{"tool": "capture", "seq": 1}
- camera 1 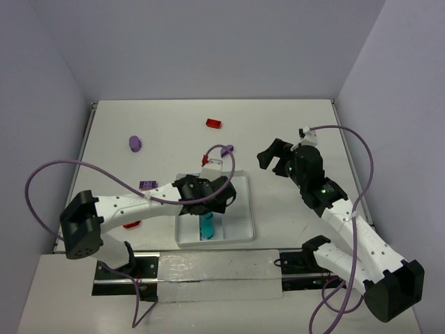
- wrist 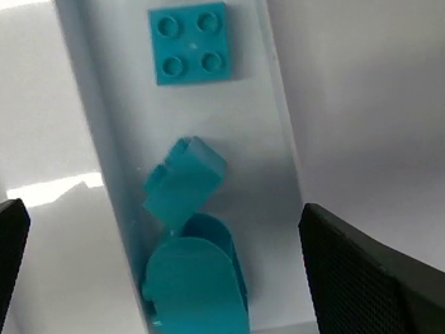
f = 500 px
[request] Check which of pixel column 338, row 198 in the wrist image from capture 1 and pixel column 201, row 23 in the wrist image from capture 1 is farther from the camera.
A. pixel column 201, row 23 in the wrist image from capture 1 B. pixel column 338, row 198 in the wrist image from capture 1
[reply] B. pixel column 338, row 198 in the wrist image from capture 1
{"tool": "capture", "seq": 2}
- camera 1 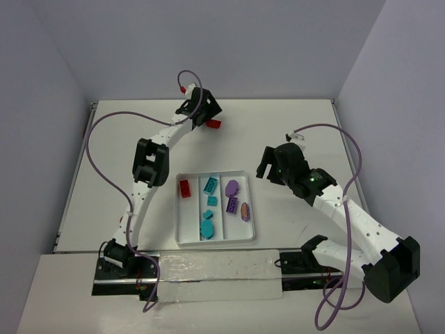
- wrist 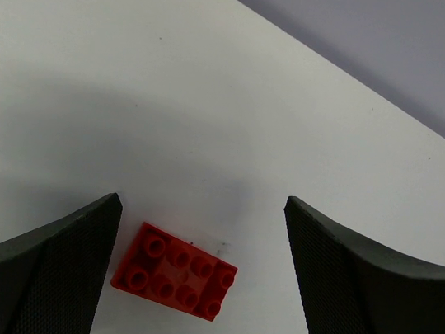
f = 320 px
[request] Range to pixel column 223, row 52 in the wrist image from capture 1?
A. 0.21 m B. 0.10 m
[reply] A. 0.21 m
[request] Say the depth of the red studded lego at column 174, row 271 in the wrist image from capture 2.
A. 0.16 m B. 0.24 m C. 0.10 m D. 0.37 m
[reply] A. 0.16 m
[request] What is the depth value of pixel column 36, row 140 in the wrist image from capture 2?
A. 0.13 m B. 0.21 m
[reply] A. 0.13 m
